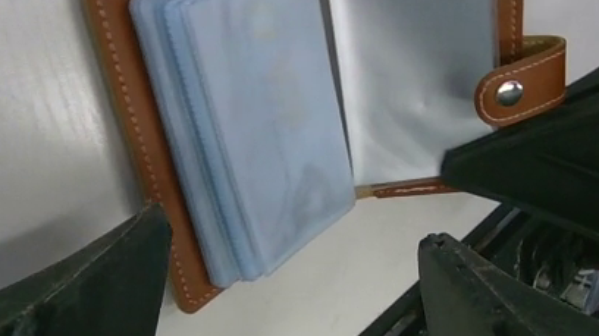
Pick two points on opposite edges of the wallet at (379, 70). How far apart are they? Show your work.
Real size ≈ 13.5 cm
Edges: (130, 150), (519, 26)
Apparent size = √((519 - 130)² + (150 - 26)²) = 408 px
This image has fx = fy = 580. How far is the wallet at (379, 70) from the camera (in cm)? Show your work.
Distance from the camera = focal length × real size / apparent size = 580 × 13.5 / 408 = 19.2 cm
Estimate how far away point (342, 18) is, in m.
0.203
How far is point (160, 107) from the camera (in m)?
0.164
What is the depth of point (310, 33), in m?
0.193
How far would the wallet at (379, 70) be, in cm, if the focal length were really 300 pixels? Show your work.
Distance from the camera = focal length × real size / apparent size = 300 × 13.5 / 408 = 9.9 cm
